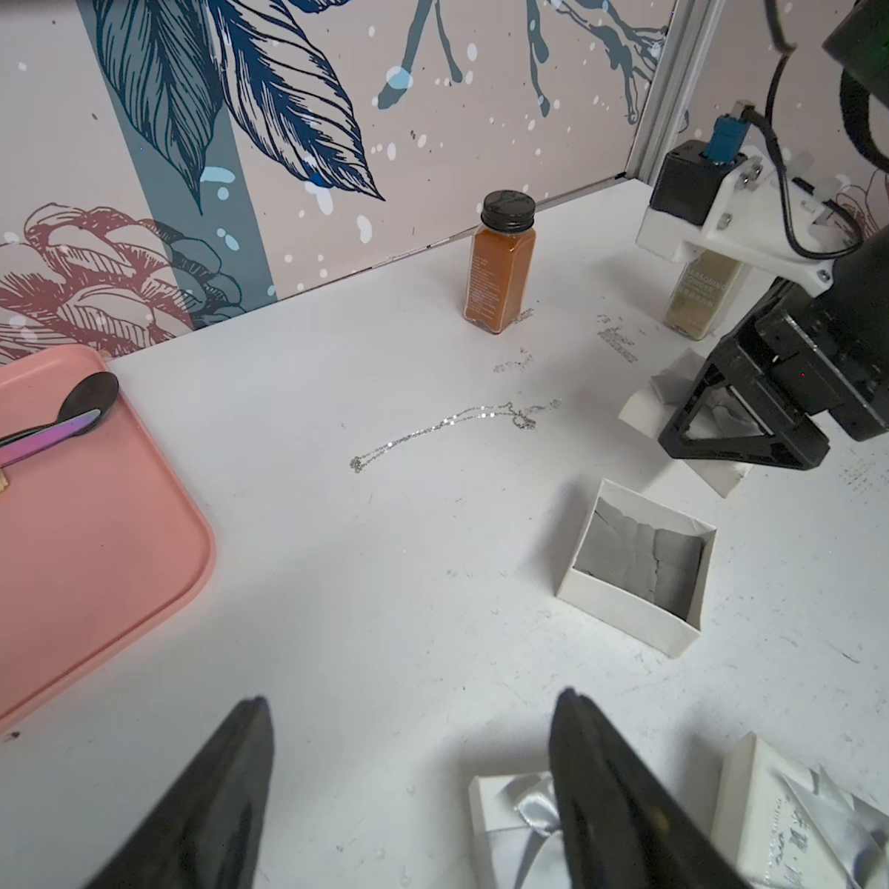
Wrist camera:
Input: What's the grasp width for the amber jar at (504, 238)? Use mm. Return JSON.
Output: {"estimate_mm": 49}
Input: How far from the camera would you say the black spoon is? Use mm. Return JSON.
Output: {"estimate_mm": 378}
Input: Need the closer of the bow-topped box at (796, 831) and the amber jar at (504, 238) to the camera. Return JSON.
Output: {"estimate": "bow-topped box"}
